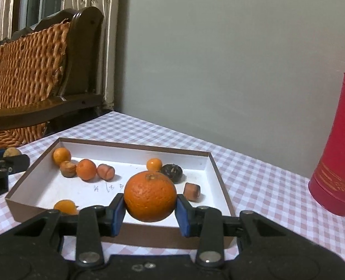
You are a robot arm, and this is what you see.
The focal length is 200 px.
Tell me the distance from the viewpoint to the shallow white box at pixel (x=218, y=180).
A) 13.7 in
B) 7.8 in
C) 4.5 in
A
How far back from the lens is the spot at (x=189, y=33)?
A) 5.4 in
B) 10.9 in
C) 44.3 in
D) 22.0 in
D
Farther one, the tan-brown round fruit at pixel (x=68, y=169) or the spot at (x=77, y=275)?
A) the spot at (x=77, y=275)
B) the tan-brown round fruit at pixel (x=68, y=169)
B
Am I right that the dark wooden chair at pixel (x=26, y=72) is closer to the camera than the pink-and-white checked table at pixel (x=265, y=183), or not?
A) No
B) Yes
A
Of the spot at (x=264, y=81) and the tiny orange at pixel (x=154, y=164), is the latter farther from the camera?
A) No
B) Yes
A
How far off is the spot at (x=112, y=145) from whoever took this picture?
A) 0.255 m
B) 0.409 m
B
